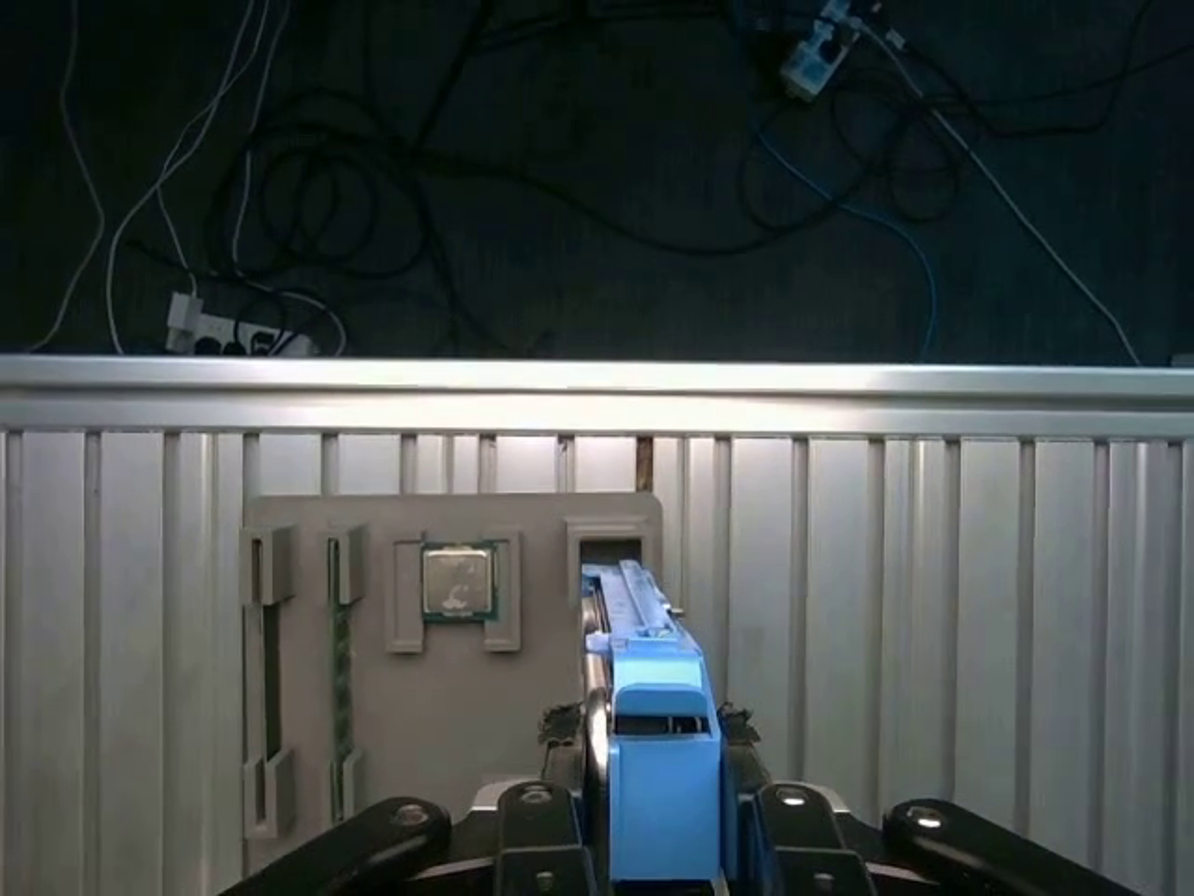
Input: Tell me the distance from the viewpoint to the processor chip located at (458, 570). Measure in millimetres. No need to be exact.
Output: 351mm
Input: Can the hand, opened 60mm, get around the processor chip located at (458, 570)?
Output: yes
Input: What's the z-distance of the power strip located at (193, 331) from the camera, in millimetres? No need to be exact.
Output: 1151mm
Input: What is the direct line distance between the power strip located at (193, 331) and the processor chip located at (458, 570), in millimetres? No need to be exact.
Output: 1013mm
